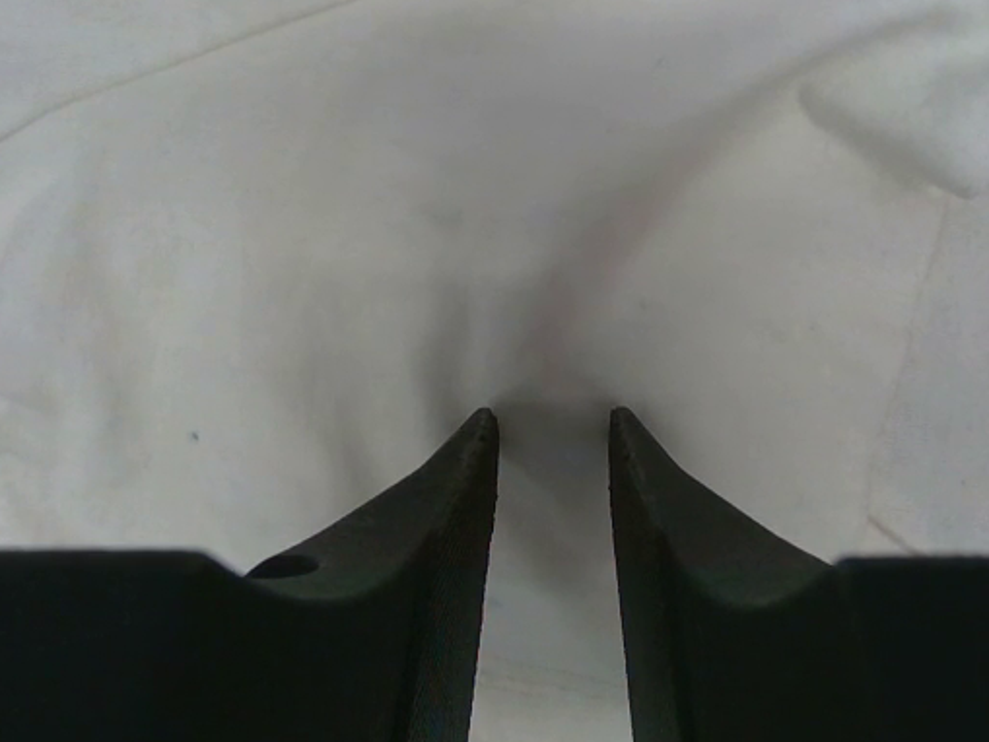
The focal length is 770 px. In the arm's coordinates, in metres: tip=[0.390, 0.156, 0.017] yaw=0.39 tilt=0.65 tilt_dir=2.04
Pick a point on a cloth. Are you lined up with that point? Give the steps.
Cloth: pixel (335, 154)
Where the gripper would land if lowered straight down: (553, 417)
Error right in the picture ≈ -0.040 m
Error up in the picture ≈ 0.052 m
Picture right, in the arm's axes = (cos(yaw), sin(yaw)) = (cos(0.39), sin(0.39)) = (0.925, 0.380)
Picture up, in the arm's axes = (-sin(yaw), cos(yaw)) = (-0.380, 0.925)
Move = error right × picture right + error up × picture up = -0.040 × (0.925, 0.380) + 0.052 × (-0.380, 0.925) = (-0.057, 0.033) m
Target = tip + move = (0.390, 0.156) + (-0.057, 0.033) = (0.333, 0.189) m
Distance to move = √((-0.057)² + 0.033²) = 0.066 m
Lined up (within 0.02 m)? 0.066 ≥ 0.02, so no
